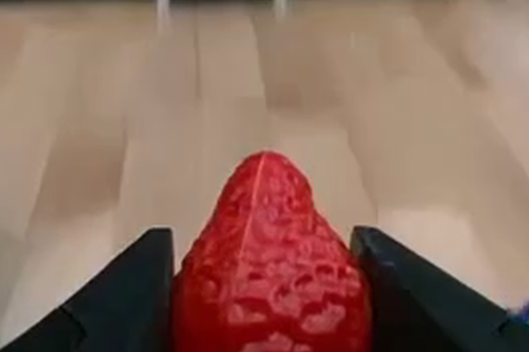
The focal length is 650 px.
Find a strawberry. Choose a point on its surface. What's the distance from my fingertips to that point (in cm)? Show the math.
Where the fingertips would meet: at (251, 257), depth ≈ 11.0 cm
Strawberry: at (270, 284), depth ≈ 8.3 cm
Ahead = object depth − fingertip depth = 8.3 − 11.0 = -2.7 cm
Right of the fingertips ≈ 0.0 cm
Down from the fingertips ≈ -0.1 cm
Total distance = √(ahead² + right² + down²) = √((-2.7)² + 0.0² + (-0.1)²) = 2.7 cm
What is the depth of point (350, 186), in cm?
36.9
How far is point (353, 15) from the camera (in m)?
0.553
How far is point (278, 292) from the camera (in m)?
0.083
